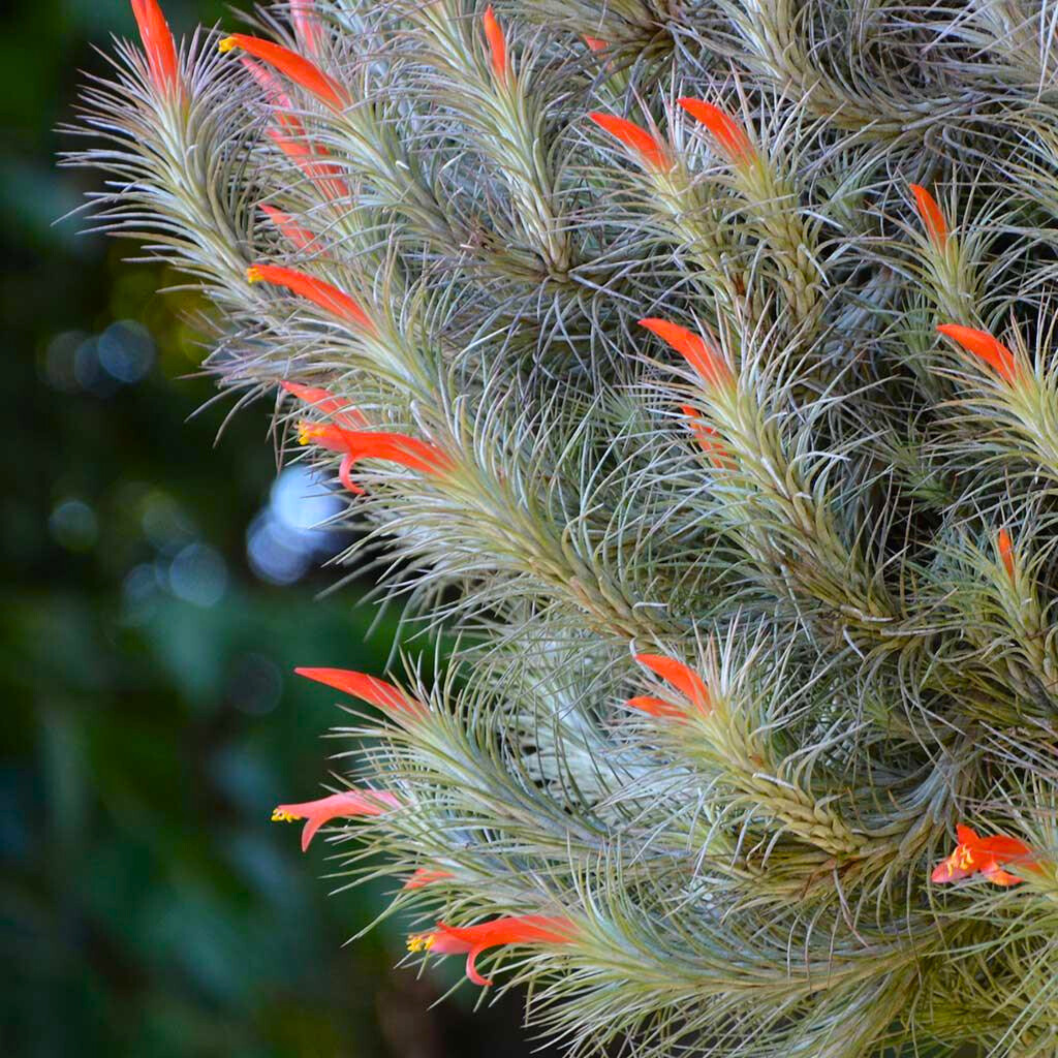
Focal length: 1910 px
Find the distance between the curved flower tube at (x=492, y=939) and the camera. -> 0.355m
